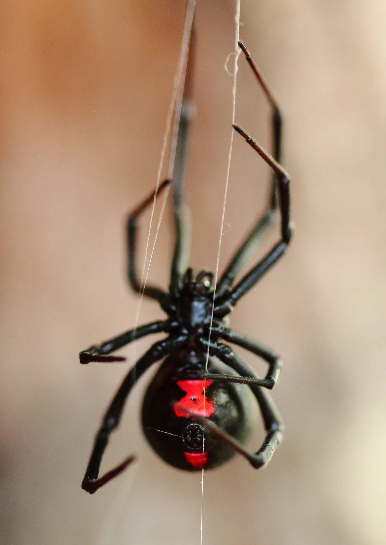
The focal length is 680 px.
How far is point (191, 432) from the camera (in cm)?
3.6
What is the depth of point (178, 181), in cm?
5.1
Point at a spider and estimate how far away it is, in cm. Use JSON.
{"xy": [200, 329], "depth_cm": 4.2}
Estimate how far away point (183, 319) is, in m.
0.043
